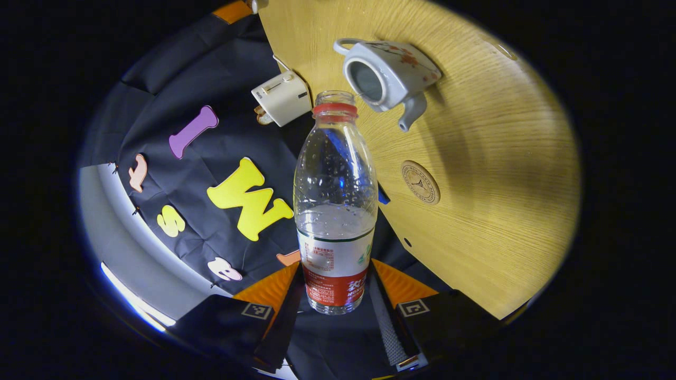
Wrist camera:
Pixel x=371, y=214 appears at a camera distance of 4 in.
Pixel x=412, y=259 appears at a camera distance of 32 in.
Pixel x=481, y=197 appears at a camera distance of 6 in.
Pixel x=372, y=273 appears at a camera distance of 5 in.
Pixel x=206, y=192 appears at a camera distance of 25 in.
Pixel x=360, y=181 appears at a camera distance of 4 in.
